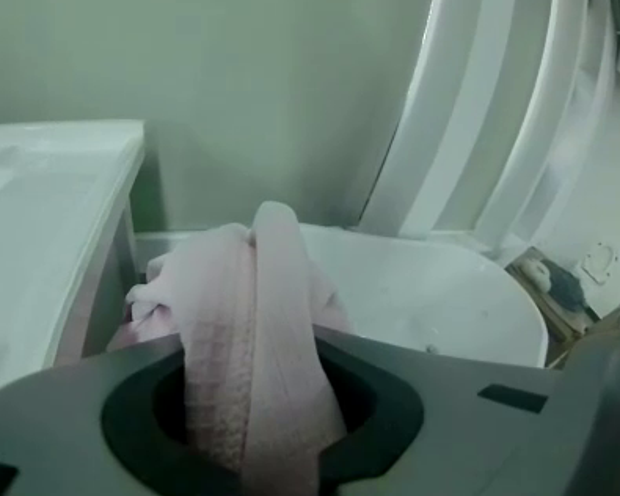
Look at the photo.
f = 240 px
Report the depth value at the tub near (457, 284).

It's roughly 107.2 cm from the lens.

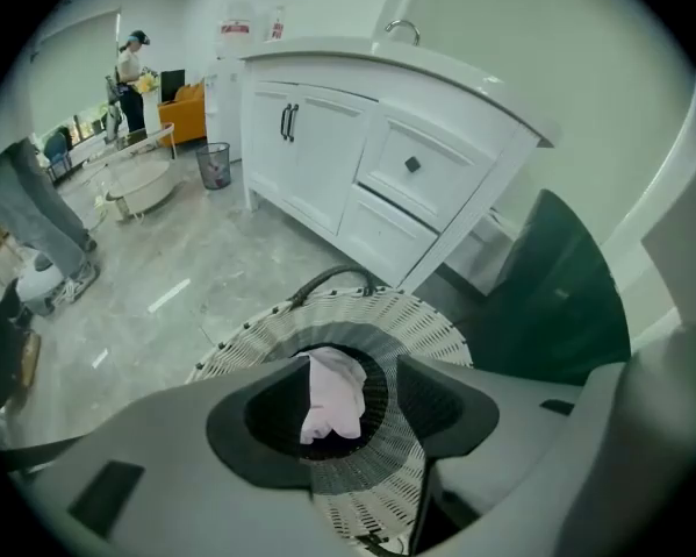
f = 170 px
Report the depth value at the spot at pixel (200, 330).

It's roughly 51.2 cm from the lens.

